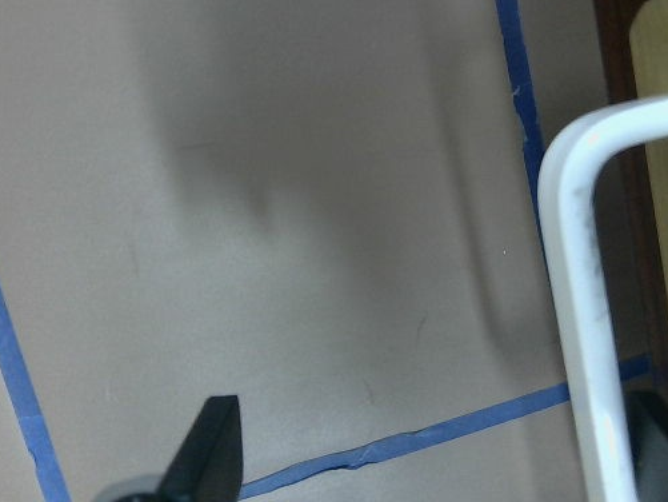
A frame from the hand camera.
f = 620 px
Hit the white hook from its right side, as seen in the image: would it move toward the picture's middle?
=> yes
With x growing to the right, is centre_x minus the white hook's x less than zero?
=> yes
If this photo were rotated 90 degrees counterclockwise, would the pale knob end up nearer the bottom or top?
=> top
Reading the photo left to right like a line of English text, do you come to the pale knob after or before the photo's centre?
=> after
